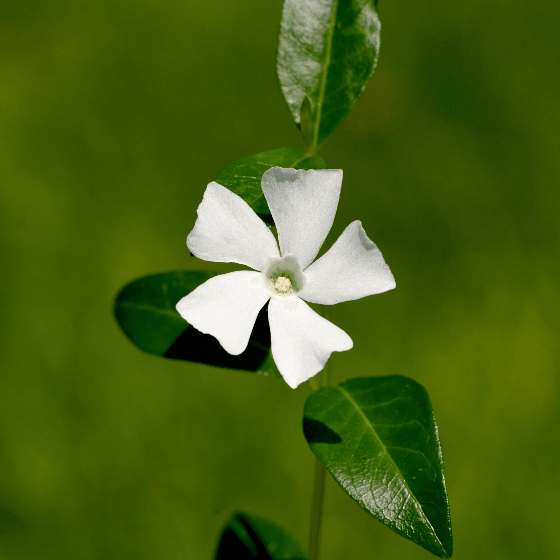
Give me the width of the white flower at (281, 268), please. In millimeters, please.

26 millimeters.

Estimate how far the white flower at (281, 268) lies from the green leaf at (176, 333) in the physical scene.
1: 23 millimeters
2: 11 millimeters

1

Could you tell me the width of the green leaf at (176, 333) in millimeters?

13 millimeters.

